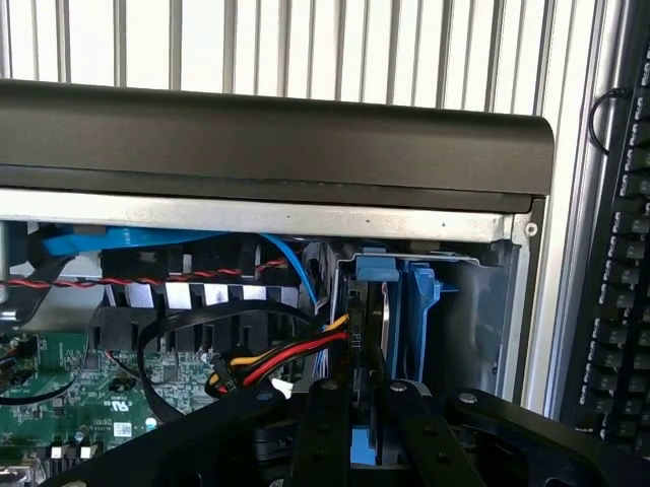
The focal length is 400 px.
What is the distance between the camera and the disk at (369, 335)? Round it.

17 cm

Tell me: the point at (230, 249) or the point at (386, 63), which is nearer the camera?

the point at (230, 249)

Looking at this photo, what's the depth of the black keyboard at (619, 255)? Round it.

30 cm

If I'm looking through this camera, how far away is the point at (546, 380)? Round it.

35 cm

